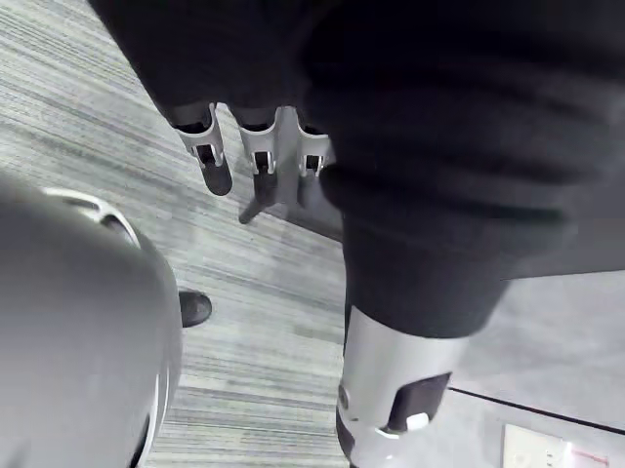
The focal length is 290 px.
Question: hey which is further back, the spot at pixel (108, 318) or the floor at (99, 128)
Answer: I'd go with the floor at (99, 128).

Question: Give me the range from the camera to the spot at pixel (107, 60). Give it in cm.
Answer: The depth is 55.7 cm.

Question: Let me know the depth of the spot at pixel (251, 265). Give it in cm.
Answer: Around 65.4 cm.

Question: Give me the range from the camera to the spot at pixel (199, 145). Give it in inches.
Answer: It's 4.5 in away.

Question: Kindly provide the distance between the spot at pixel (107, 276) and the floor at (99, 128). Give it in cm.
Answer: Just about 55.8 cm.

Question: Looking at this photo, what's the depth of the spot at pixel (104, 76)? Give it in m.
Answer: About 0.552 m from the camera.

